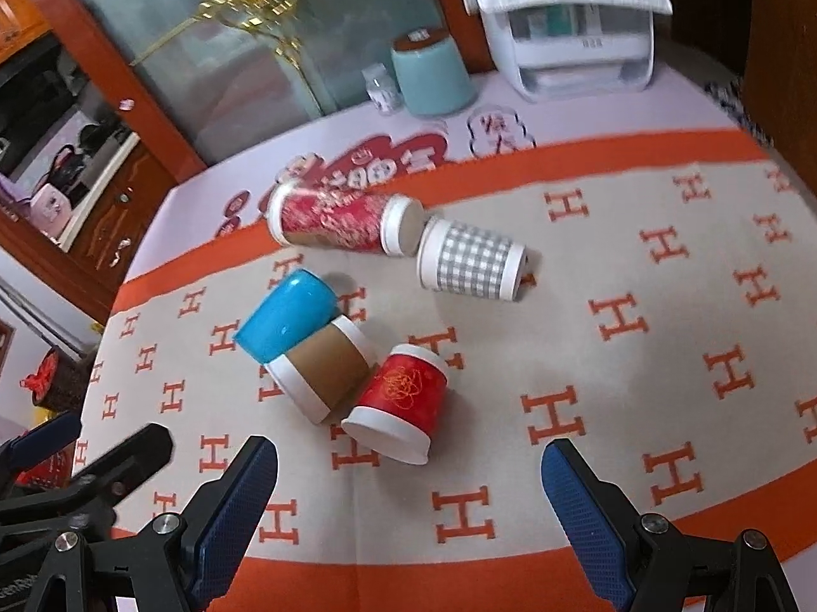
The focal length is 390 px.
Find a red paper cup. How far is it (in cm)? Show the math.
Position in the image: (393, 419)
Edge pixels: (365, 389), (438, 413)
Apparent size = sqrt((438 - 365)**2 + (413 - 389)**2) = 77 px
Physical size ~ 5.7 cm
Depth = focal length * physical size / apparent size = 390 * 5.7 / 77 = 28.9 cm
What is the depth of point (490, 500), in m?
0.279
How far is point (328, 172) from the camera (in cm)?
54.5
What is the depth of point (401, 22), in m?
0.531
